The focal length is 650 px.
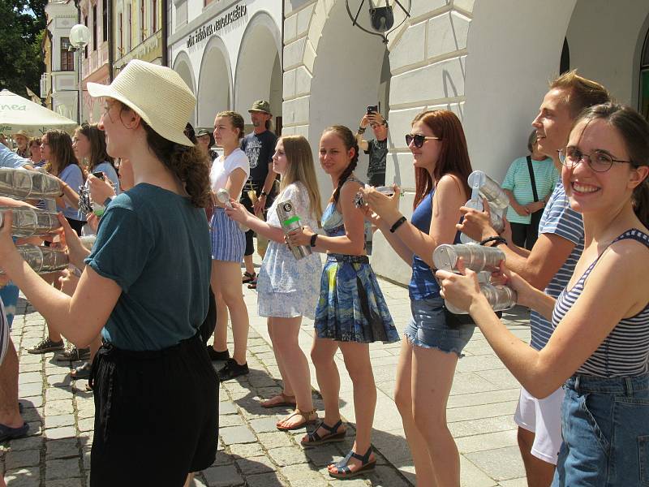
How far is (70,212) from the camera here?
18.3ft

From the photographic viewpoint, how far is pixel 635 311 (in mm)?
1592

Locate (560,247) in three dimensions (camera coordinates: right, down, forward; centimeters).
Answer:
(76, 1, 209)

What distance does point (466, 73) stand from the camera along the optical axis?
7.34 meters

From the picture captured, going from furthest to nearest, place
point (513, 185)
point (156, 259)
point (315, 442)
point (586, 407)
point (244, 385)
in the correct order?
point (513, 185) > point (244, 385) > point (315, 442) > point (156, 259) > point (586, 407)

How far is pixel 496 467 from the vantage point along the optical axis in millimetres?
3375

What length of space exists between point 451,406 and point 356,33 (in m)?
8.24

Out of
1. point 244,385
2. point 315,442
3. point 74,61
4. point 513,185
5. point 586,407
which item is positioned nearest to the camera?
point 586,407

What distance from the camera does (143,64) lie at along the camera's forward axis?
213 centimetres

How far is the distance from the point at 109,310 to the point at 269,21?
482 inches

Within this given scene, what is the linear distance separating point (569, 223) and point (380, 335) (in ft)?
4.92

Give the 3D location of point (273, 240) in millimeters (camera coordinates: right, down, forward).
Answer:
(-309, -17, 3971)

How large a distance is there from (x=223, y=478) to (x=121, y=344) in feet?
5.20

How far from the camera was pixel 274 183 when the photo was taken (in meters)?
8.99

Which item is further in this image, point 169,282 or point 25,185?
point 25,185

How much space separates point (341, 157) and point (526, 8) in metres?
5.07

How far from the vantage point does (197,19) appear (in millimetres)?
18422

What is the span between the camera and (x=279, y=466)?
11.5 ft

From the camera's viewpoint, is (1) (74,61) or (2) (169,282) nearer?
(2) (169,282)

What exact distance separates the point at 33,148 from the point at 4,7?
3817cm

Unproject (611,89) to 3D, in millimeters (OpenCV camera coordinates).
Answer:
(4584, -2457, 10422)

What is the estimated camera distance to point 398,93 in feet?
28.0

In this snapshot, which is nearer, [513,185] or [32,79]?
[513,185]
